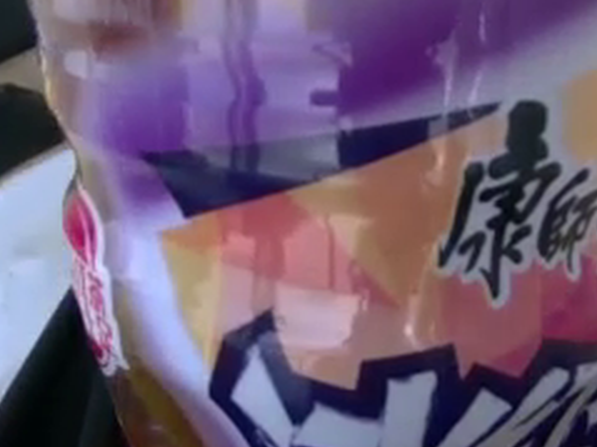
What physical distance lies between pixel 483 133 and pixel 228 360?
2.8 cm

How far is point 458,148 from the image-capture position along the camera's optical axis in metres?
0.061

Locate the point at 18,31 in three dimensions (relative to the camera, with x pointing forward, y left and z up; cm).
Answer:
(40.3, 13.8, 9.4)

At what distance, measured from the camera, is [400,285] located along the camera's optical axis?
0.211ft

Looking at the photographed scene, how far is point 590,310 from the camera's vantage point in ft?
0.231

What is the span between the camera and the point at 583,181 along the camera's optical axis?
0.065 m

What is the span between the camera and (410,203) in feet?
0.203

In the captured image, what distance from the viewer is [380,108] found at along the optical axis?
5.9cm

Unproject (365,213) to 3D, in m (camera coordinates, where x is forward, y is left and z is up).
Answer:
(0.062, -0.005, 0.001)

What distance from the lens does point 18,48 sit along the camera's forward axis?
400mm

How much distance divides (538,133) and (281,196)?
20mm

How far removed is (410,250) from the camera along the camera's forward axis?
63 mm

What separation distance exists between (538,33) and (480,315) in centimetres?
2.2

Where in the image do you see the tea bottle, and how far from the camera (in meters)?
[388, 206], 0.062 meters
